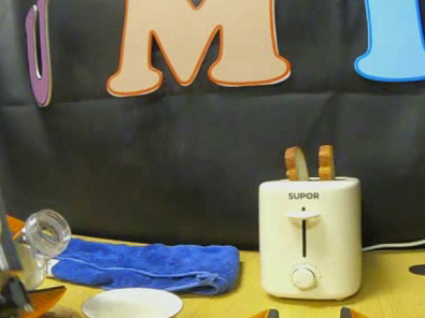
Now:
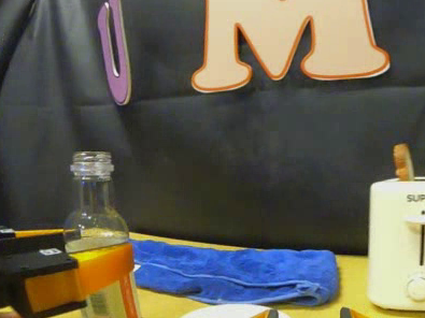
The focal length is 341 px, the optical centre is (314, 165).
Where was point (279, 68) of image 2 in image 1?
[187, 74]
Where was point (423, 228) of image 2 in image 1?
[304, 223]
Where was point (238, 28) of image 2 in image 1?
[152, 35]
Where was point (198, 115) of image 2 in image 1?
[113, 117]
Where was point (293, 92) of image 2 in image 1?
[200, 98]
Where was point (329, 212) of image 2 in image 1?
[232, 210]
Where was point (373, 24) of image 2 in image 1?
[278, 33]
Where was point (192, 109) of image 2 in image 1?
[107, 111]
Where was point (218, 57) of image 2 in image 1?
[132, 63]
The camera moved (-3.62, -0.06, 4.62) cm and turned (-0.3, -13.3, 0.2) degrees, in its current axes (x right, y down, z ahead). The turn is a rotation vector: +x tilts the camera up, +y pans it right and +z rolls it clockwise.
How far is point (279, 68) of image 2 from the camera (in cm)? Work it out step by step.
Same point in image 1: (187, 74)
Lens distortion: too large to triangulate
Depth: about 61.0 cm
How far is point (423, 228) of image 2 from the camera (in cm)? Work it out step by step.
Same point in image 1: (304, 223)
Lens distortion: too large to triangulate
Depth: about 35.1 cm
